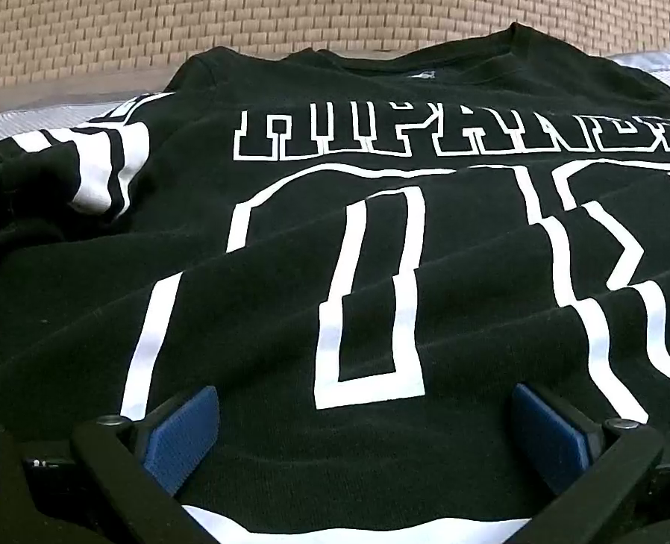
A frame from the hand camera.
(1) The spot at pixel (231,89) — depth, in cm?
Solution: 37.5 centimeters.
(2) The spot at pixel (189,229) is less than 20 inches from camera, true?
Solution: Yes.
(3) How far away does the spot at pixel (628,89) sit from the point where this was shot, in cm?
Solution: 38.9 centimeters.
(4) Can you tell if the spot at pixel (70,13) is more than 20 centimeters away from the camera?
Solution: Yes.
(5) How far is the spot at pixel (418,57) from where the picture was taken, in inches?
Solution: 17.4 inches.
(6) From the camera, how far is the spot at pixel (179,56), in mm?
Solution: 458 millimeters.
